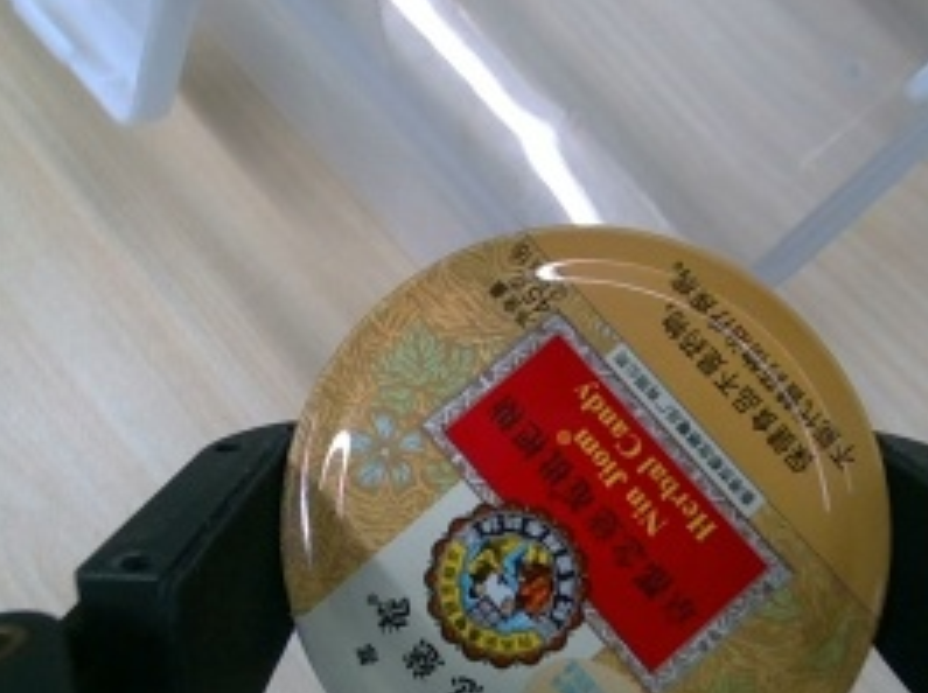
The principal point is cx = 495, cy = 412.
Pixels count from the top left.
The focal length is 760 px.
### Estimate where the red label is relative to the camera in 3D, returning x, y, z in meters with axes x forward, y right, z down.
0.081, 0.007, 0.005

